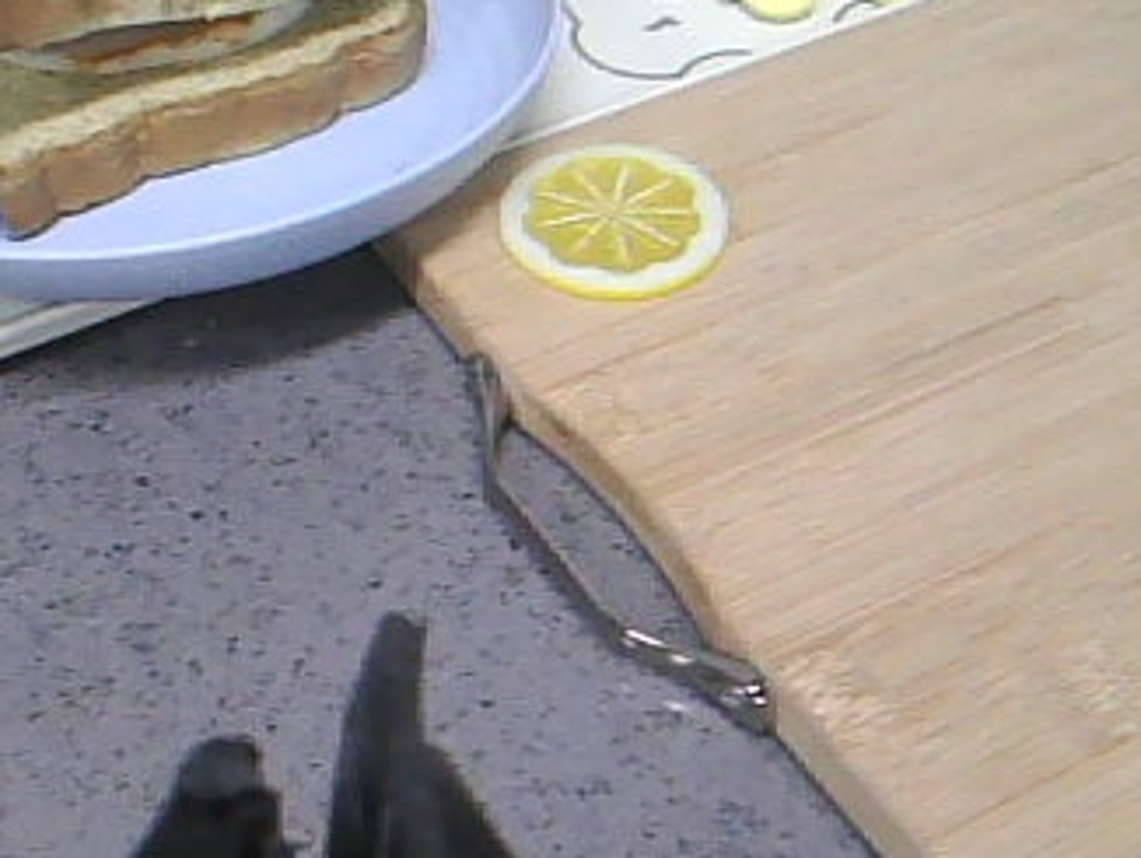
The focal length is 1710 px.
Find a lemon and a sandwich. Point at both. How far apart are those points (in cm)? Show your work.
Lemon: at (607, 218), depth ≈ 43.2 cm
Sandwich: at (110, 15), depth ≈ 42.6 cm
Gap in the image plane ≈ 13.4 cm
Depth gap = 43.2 - 42.6 = 0.6 cm
Straight-line distance = √(gap in the image plane² + depth gap²) = √(13.4² + 0.6²) = 13.4 cm
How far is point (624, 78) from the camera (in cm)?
50.2
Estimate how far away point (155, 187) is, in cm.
45.0
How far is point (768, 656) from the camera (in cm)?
34.1
